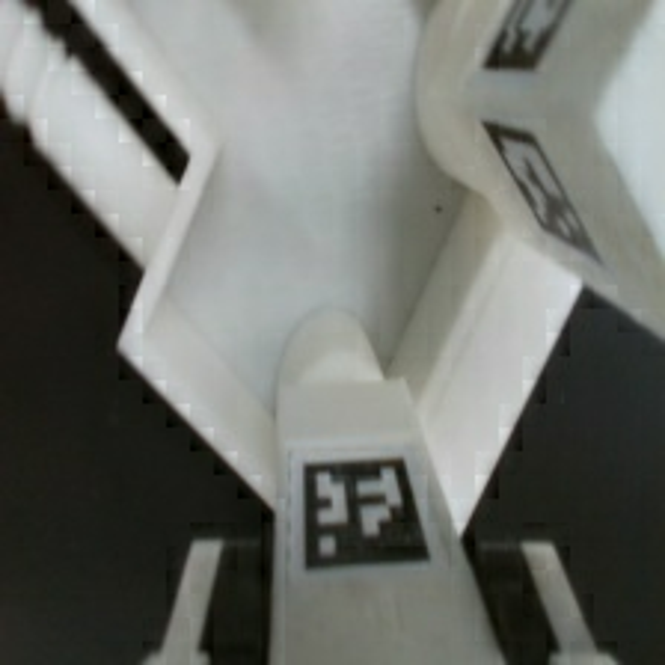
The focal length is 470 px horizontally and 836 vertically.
[INFO] more distant: point (x=283, y=212) or point (x=164, y=230): point (x=283, y=212)
[INFO] point (x=322, y=363) distance to camera: 12.2 cm
[INFO] distance camera to point (x=586, y=529): 17.4 cm
[INFO] farthest of point (x=559, y=37) and point (x=426, y=170): point (x=426, y=170)
